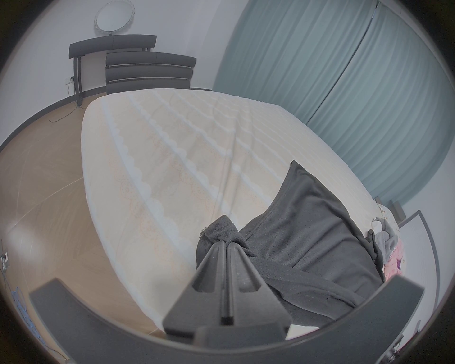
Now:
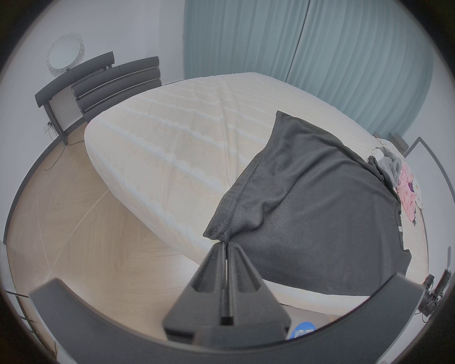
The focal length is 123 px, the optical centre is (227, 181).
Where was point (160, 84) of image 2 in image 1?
[186, 86]
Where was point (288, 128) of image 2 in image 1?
[300, 189]
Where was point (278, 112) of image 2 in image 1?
[293, 162]
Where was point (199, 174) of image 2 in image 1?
[170, 230]
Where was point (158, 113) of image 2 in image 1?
[160, 120]
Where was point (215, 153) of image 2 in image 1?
[202, 204]
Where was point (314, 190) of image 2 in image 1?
[304, 283]
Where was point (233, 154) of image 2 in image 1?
[224, 213]
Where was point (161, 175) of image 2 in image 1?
[126, 212]
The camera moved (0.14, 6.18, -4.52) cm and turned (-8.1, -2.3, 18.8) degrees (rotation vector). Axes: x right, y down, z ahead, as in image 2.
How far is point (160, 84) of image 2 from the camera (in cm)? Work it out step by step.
Match in image 1: (186, 86)
Lens distortion: too large to triangulate
Estimated depth ≈ 144.2 cm
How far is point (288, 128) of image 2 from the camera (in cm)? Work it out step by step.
Match in image 1: (300, 189)
Lens distortion: too large to triangulate
Estimated depth ≈ 26.5 cm
